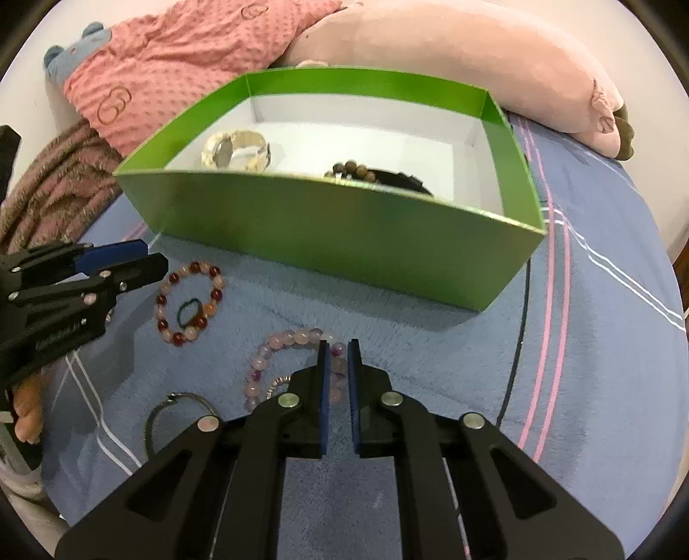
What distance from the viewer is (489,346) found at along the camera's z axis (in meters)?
0.132

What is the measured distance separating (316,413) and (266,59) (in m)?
0.530

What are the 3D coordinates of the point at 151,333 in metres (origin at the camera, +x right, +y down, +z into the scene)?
(-0.129, 0.036, 0.146)

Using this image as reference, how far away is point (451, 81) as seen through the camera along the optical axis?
0.184 metres

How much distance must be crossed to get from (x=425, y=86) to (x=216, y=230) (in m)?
0.230

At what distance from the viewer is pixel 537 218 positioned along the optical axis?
88 mm

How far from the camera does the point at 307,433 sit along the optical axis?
0.220 ft

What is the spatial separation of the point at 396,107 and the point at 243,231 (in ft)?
0.674

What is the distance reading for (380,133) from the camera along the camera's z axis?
0.822 feet

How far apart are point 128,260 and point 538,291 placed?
266 mm

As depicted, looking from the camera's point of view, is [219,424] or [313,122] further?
[313,122]

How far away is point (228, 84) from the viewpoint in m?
0.212

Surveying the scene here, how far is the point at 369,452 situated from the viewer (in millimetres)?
66

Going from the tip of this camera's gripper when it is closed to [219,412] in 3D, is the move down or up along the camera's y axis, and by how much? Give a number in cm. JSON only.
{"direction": "down", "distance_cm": 3.5}

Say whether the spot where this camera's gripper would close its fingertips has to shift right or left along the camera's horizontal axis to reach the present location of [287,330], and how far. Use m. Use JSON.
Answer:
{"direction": "left", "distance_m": 0.031}

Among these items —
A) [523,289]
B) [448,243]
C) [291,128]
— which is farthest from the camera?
[291,128]

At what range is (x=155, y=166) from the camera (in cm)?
17.4

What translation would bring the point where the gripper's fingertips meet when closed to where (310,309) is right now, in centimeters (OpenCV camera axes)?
(-1.8, -2.1, 2.2)

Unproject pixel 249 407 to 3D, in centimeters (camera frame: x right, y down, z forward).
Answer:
(-4.8, 6.6, 12.2)

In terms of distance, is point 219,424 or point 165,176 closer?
point 219,424

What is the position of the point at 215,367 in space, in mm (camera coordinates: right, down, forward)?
(-72, 49, 134)

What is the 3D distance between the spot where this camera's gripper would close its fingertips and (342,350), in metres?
0.008

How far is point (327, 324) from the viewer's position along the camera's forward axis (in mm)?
146

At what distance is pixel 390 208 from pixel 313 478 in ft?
0.423

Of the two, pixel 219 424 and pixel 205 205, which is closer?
pixel 219 424

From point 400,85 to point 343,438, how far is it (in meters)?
0.292

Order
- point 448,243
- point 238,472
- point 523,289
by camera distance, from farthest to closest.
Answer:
point 523,289 > point 448,243 > point 238,472
